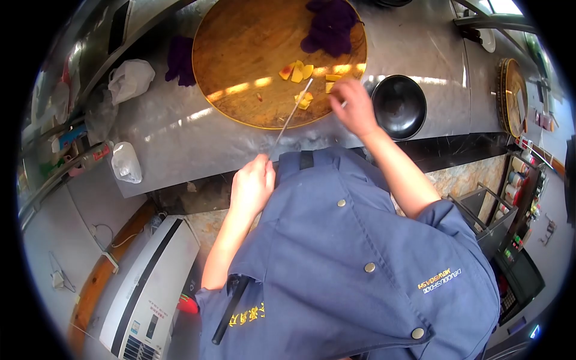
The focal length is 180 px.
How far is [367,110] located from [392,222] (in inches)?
9.70

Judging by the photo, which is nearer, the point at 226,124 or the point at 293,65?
the point at 293,65

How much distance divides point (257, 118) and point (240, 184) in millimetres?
215

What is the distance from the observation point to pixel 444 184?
5.379ft

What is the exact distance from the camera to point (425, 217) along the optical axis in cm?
27.5

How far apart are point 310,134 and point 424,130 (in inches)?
16.97

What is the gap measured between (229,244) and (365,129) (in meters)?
0.363

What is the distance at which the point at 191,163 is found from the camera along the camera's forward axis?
0.596 metres

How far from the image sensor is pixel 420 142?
1405 millimetres

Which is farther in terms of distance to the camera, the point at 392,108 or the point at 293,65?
the point at 392,108

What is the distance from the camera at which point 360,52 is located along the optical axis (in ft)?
1.234

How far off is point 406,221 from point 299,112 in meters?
0.362

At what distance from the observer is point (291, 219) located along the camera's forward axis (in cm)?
29.4

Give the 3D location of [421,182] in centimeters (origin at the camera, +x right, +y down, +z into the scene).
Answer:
(25.2, -0.1, 32.2)

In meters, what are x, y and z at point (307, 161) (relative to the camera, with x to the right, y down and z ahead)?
(0.019, -0.050, 0.432)

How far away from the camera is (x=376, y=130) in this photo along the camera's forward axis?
1.203 feet

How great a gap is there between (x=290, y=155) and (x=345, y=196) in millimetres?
256

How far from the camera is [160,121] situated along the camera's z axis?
1.696 feet

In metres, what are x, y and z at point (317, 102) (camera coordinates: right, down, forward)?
(0.046, -0.208, 0.447)

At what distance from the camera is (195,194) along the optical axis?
1.642 metres
